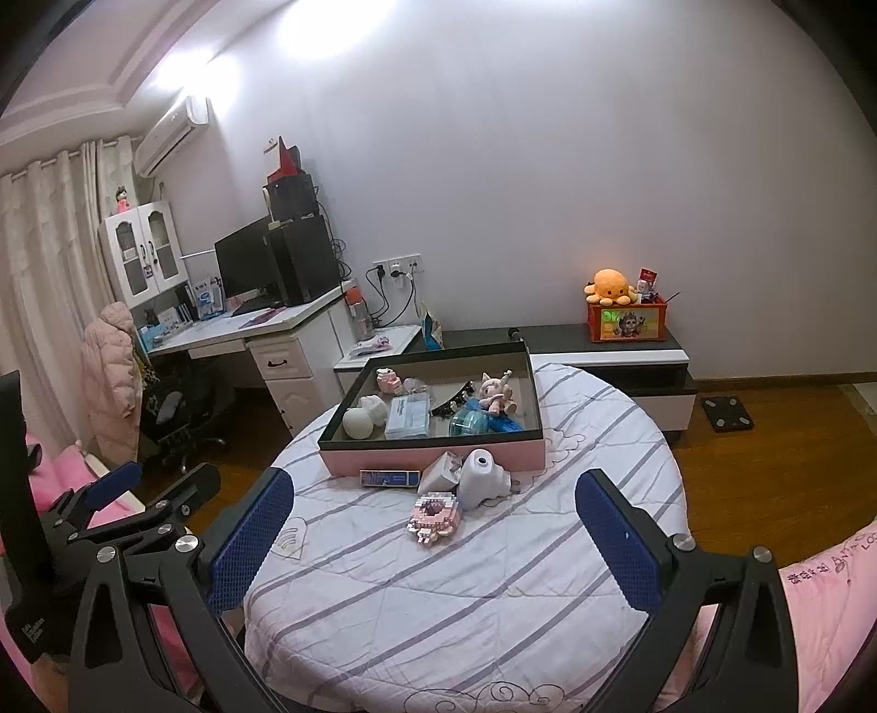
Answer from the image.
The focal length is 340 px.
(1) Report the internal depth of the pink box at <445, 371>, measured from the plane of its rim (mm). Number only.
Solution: 49
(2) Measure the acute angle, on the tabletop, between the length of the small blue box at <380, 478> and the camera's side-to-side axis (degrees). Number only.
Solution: 8
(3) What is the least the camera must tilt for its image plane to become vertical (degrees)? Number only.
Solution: 26
